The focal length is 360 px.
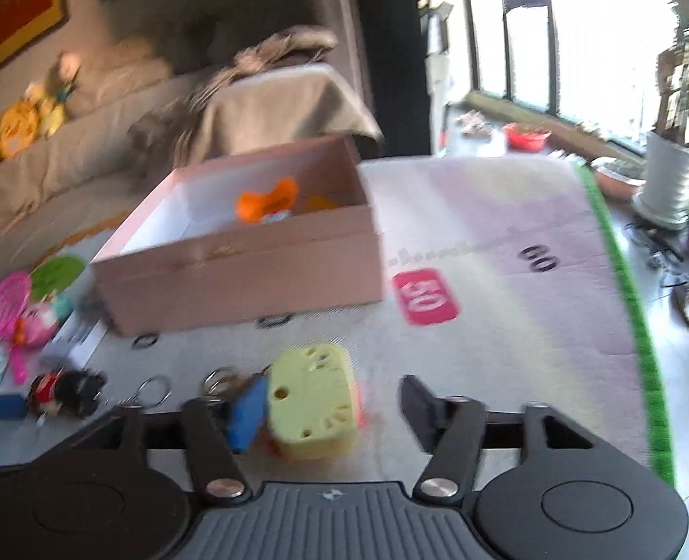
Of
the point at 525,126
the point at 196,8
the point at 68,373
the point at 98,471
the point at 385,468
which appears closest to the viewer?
the point at 98,471

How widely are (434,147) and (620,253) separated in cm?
124.3

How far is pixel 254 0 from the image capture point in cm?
104.7

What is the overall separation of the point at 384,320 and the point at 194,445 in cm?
16.8

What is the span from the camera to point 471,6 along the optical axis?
2747 millimetres

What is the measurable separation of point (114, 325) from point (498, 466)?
0.287 metres

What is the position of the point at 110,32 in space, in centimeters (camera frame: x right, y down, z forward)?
(-95.7, -105.4, 100.2)

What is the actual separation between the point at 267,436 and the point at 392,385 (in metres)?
0.069

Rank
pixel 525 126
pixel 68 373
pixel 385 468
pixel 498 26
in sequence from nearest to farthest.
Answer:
1. pixel 385 468
2. pixel 68 373
3. pixel 525 126
4. pixel 498 26

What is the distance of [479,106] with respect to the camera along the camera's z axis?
10.089 feet

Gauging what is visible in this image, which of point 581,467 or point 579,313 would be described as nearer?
point 581,467

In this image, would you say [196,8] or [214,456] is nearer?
[214,456]

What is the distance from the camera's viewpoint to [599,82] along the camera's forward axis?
1689 millimetres

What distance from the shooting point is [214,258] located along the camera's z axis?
209mm

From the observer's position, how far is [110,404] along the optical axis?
18.7cm

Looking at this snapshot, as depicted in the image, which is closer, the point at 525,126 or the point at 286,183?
the point at 286,183

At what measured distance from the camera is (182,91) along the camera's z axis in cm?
107.2

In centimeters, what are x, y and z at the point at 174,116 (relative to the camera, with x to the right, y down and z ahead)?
(-48.0, -47.3, 87.7)

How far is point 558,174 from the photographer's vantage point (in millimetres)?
334

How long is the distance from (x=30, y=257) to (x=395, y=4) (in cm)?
129.0

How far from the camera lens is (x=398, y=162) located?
17.42 inches

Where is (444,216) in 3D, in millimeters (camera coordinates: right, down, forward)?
(92, -58, 320)

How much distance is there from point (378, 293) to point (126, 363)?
7.19 inches
